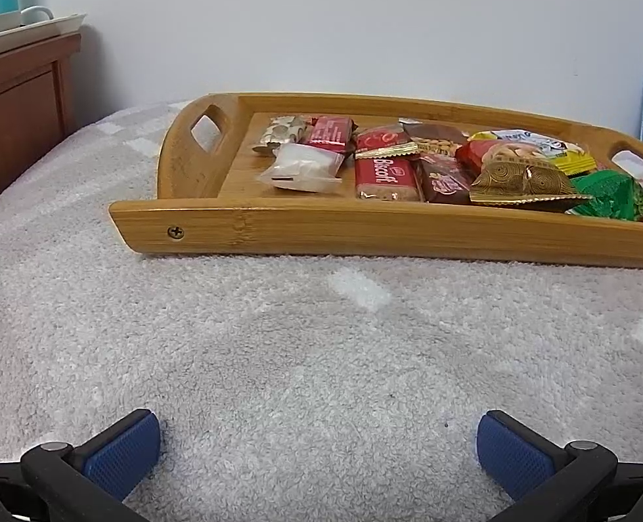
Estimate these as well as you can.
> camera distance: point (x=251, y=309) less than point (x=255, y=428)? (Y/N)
N.
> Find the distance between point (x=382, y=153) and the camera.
0.300m.
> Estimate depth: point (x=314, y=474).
0.135m.
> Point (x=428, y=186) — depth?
0.257m.
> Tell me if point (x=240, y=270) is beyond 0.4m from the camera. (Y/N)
N.
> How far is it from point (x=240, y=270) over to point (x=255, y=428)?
0.088m.
